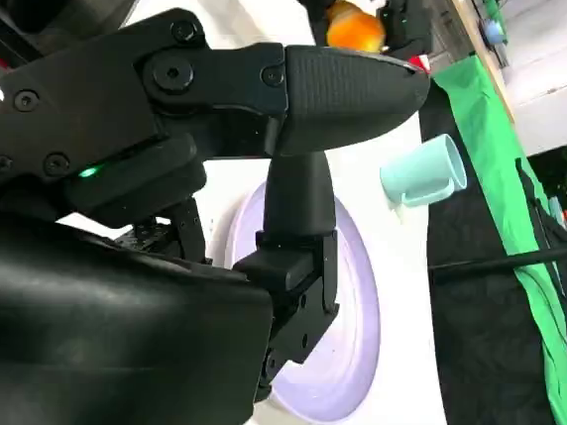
From the spot at pixel 366,24, how far is the spot at pixel 281,356 in centimeters? Leave out the unit. 28.0
I want to know how far the spot at pixel 343,243 is from the spot at pixel 345,308. (Unit: centimeters) Leave out the unit. 6.4
Of the two, the spot at pixel 268,372 and the spot at pixel 343,243, which is closest to the camera? spot at pixel 268,372
Could you work out the distance between the spot at pixel 268,372 and the spot at pixel 321,34 in centimeters? Leave out the unit. 29.0
Where along the depth axis is the spot at pixel 321,34, counting from the camera in centimeters? Leave out the unit. 31.3
What is the distance between the camera and the spot at pixel 366,24 in centimeters? Leave out the unit. 29.7
For the spot at pixel 345,308 and the spot at pixel 281,356, whose distance to the camera is larger? spot at pixel 345,308
